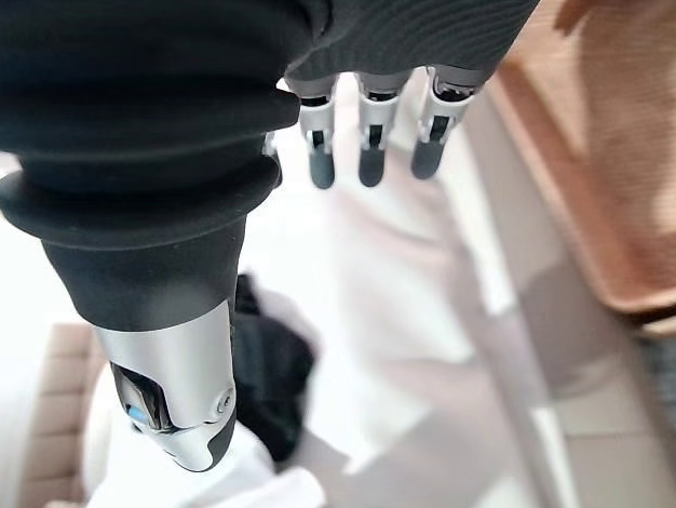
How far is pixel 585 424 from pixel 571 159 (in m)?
0.273

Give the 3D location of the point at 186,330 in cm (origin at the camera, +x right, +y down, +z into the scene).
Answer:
(-3.7, 1.8, 8.0)

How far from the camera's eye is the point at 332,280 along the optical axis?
0.347 metres

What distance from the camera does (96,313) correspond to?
68mm

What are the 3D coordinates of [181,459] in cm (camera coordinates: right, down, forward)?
(-5.7, 7.5, 11.8)

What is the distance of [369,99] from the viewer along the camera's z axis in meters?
0.134

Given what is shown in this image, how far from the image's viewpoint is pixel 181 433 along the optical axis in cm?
10.5

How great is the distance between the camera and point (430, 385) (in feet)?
0.938

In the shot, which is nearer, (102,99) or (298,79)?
(102,99)

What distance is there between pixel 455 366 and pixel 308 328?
0.135 metres

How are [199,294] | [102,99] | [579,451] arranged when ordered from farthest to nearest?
1. [579,451]
2. [199,294]
3. [102,99]

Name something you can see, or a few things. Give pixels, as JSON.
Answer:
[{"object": "basket", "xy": [596, 154]}]

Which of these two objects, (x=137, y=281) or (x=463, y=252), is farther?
(x=463, y=252)

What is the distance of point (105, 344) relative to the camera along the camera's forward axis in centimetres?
7.6

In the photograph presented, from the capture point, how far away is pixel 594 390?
0.294 metres

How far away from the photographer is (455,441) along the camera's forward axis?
0.891ft

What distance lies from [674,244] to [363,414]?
0.333m

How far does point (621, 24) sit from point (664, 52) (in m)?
0.060
